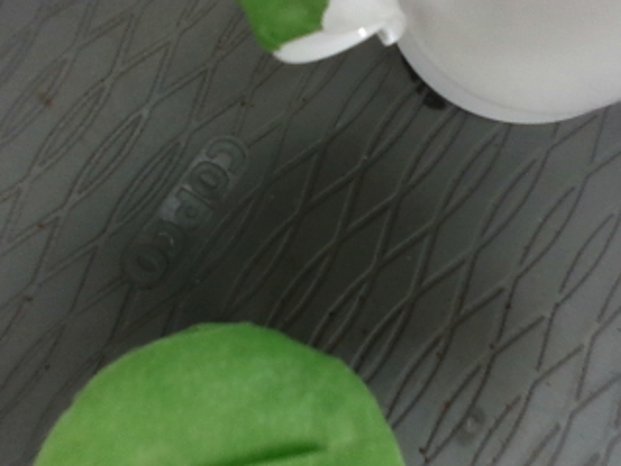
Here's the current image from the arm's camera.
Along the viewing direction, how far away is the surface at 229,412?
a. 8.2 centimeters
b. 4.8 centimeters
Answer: a
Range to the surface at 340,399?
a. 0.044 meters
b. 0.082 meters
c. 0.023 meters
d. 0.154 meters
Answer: b
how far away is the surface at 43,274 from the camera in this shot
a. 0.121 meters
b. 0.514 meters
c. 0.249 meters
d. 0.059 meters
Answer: a
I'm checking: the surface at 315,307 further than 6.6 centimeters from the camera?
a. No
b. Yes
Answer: b
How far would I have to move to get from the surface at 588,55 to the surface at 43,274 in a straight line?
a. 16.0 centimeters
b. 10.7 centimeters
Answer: b
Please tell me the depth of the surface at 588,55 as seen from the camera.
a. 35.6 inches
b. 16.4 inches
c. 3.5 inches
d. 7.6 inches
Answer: c
